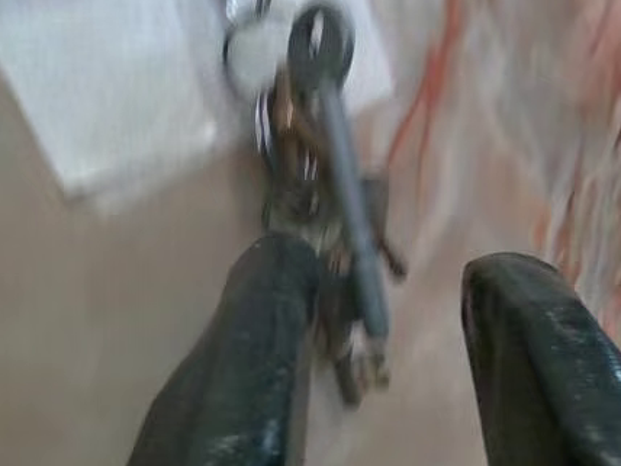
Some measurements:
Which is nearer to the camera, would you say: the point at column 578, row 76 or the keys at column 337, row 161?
The keys at column 337, row 161.
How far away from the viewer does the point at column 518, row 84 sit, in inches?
9.1 inches.
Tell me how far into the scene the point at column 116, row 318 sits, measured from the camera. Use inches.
4.2 inches.
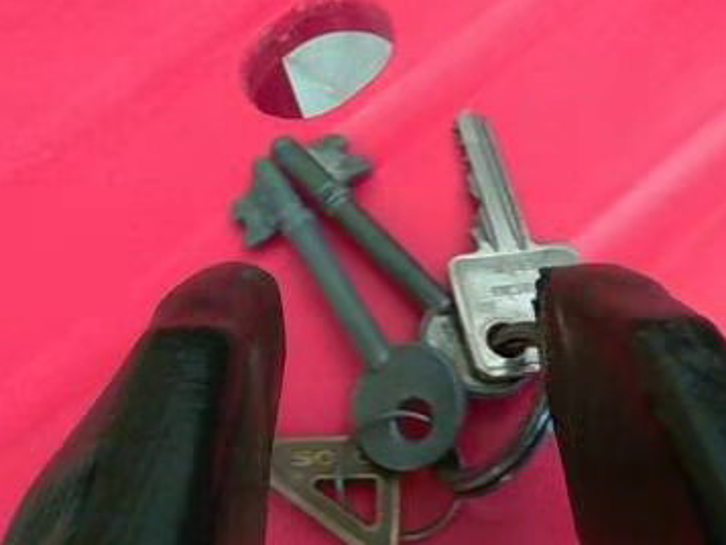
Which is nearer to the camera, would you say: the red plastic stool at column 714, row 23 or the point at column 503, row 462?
The point at column 503, row 462.
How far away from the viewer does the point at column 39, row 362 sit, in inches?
5.8 inches.
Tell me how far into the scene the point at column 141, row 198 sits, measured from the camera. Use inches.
6.4 inches.
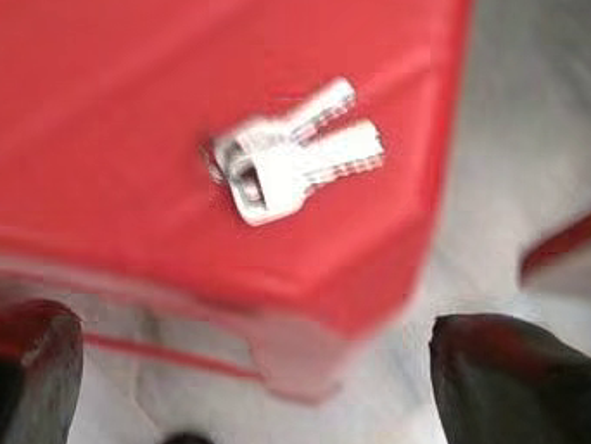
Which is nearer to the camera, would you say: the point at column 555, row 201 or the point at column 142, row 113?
The point at column 142, row 113.
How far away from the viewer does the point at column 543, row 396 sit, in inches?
2.9 inches.
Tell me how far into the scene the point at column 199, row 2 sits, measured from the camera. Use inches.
9.8 inches.
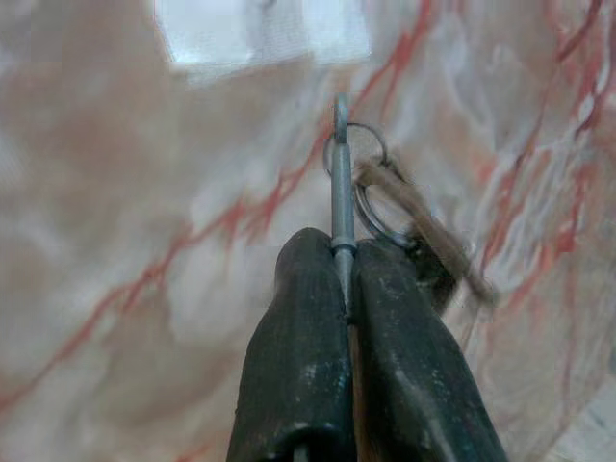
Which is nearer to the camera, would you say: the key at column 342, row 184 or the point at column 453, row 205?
The key at column 342, row 184.
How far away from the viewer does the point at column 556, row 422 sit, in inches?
23.1 inches.
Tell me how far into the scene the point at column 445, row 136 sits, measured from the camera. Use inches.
10.0 inches.
